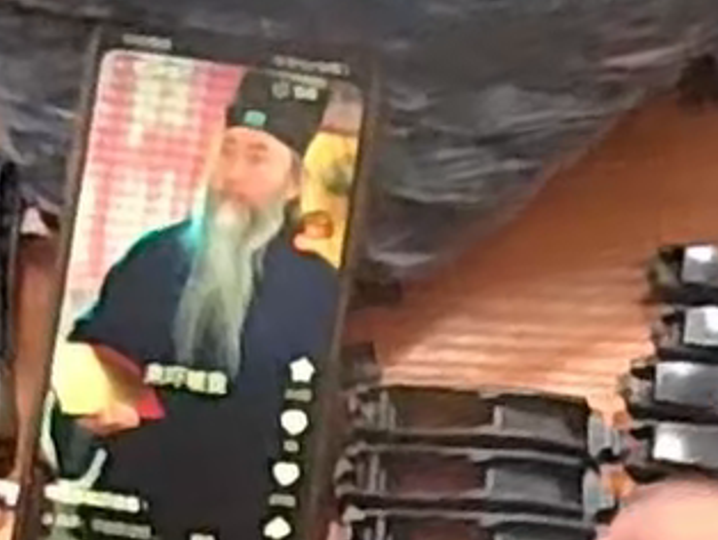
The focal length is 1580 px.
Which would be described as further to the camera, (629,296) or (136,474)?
(629,296)

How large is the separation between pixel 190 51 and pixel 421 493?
5.31 inches

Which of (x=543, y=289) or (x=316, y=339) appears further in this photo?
(x=543, y=289)

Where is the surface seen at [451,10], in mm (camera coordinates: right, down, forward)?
(24, -68, 417)

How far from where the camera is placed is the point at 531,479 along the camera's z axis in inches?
17.00

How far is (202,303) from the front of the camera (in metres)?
0.420

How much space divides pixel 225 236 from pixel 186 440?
55mm

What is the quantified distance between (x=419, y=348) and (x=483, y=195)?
49 mm

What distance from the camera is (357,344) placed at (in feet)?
1.490

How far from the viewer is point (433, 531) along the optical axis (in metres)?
0.431

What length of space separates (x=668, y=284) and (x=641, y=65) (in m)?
0.063

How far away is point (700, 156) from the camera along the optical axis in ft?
1.665

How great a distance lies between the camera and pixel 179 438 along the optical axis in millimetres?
417

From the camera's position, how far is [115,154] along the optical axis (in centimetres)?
42.8

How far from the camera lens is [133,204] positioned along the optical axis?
16.79 inches

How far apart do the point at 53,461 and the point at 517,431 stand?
4.95 inches

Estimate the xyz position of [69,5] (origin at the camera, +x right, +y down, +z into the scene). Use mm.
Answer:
(-77, -71, 435)

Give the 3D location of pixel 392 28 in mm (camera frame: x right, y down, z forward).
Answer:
(9, -63, 422)

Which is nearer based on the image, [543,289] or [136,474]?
[136,474]

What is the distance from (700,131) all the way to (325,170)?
5.86 inches

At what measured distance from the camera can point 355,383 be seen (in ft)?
1.469
